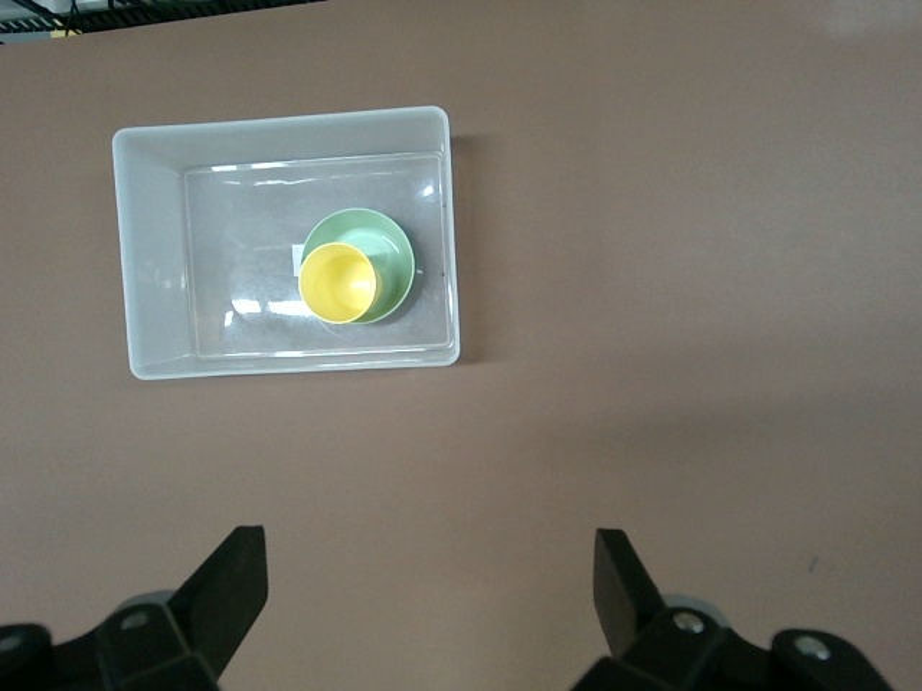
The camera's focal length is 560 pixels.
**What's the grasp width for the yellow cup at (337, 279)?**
0.077 m

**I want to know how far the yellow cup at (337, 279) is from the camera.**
0.537 m

